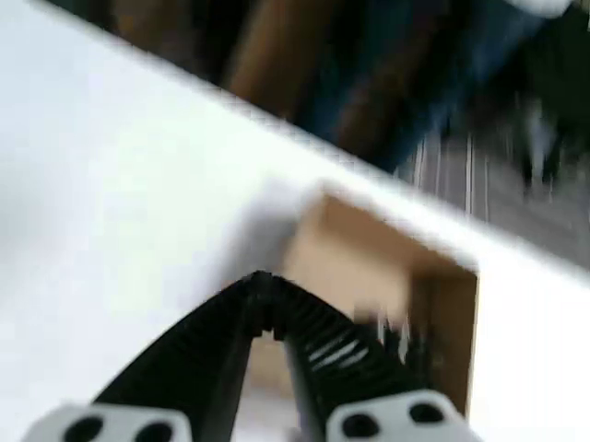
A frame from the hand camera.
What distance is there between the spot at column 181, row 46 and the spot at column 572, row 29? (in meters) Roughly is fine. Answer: 1.34
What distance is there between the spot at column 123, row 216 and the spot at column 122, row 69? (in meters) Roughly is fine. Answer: 0.16
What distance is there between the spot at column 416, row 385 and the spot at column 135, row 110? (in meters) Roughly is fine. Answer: 0.35
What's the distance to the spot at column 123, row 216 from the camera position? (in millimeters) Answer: 314
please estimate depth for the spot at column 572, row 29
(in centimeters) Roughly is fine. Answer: 141
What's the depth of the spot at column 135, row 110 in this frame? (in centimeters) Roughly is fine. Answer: 37
